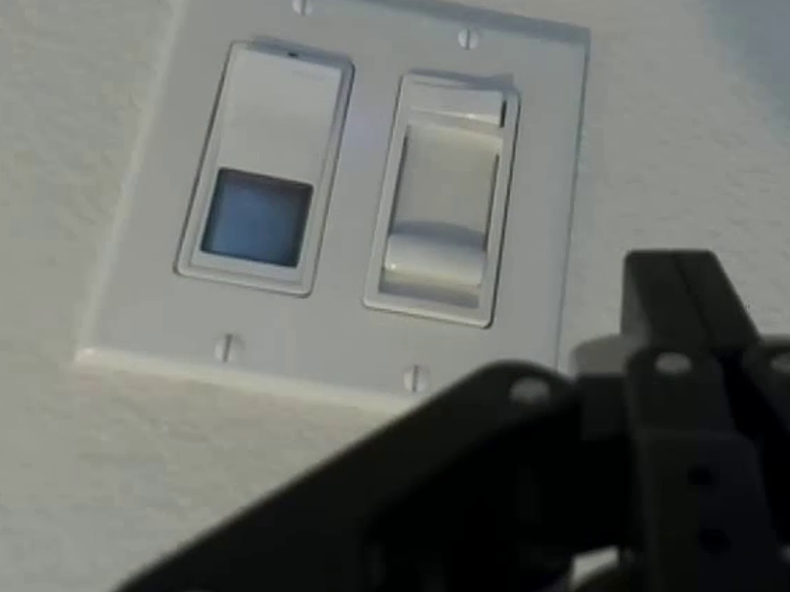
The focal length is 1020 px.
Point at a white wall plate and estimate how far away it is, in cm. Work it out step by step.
Position in the image: (360, 163)
Endpoints: (133, 158), (573, 221)
Size in pixels = √((573 - 133)² + (221 - 158)²) = 444 px
Actual size ≈ 11.5 cm
Depth = focal length × actual size / size in pixels = 1020 × 11.5 / 444 = 26.4 cm
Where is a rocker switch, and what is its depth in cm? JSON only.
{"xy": [275, 109], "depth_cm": 26.9}
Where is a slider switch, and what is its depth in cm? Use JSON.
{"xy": [446, 185], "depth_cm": 27.0}
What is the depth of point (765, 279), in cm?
28.5
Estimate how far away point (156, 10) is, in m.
0.278
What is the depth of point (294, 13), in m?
0.282
